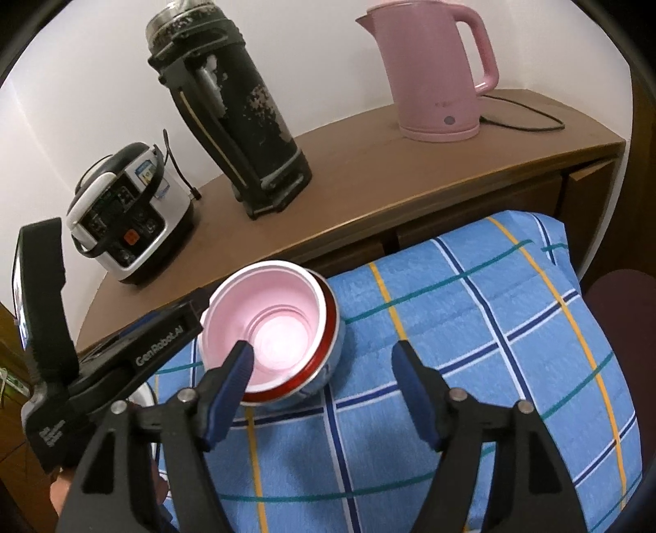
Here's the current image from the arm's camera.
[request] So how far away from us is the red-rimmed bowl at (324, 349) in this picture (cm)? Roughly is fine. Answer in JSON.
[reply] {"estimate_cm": 16}
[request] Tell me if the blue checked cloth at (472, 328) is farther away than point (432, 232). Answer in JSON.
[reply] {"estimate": false}
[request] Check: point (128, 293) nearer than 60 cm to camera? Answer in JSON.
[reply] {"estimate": true}
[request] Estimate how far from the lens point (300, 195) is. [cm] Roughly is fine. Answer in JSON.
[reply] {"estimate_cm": 33}
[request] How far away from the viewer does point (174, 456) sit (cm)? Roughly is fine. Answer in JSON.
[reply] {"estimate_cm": 5}
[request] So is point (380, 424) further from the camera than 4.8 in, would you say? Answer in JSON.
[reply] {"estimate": true}
